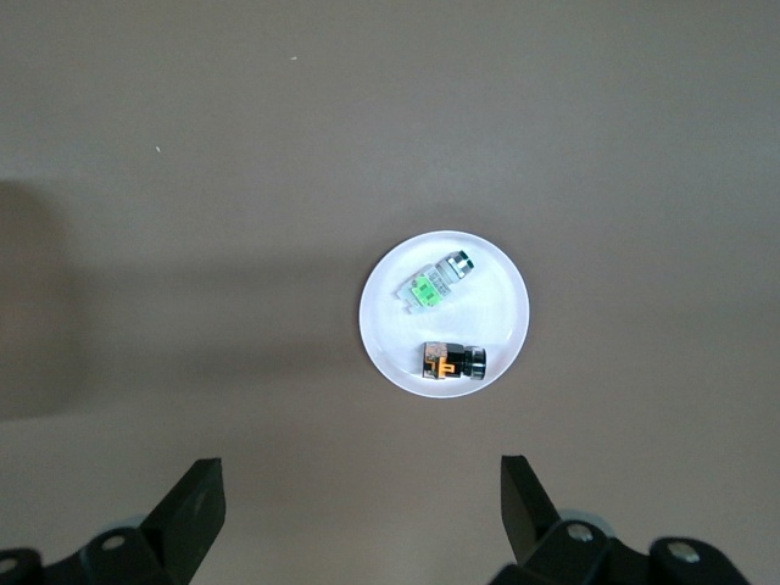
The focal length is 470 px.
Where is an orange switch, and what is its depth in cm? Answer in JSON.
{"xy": [452, 361], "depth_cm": 49.6}
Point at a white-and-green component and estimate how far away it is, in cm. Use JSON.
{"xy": [428, 291], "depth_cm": 48.9}
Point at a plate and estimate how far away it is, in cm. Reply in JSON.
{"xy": [494, 306], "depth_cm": 52.1}
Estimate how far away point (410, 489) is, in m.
0.557
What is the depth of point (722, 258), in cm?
52.8
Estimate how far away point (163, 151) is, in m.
0.481
